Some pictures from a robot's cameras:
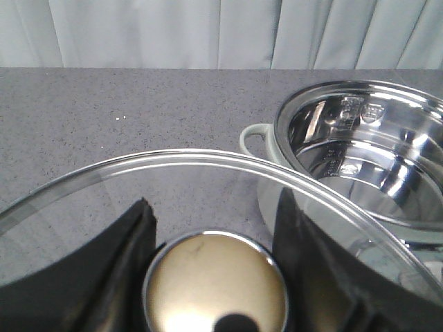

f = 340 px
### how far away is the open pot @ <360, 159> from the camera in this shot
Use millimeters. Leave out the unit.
459

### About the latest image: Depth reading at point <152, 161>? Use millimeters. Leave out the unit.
189

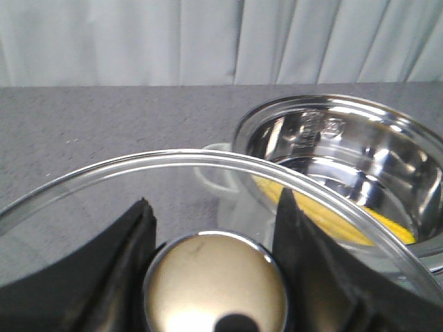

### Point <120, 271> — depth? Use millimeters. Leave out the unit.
84

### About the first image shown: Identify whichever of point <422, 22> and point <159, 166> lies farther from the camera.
point <422, 22>

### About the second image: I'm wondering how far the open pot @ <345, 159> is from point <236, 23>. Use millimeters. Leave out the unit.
349

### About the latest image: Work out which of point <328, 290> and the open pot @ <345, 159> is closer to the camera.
point <328, 290>

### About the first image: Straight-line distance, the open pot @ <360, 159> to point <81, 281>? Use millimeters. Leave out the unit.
445

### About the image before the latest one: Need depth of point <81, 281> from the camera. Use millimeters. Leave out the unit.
70

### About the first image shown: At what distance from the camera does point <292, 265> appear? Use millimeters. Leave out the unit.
106

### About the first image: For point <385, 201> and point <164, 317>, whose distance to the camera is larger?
point <385, 201>

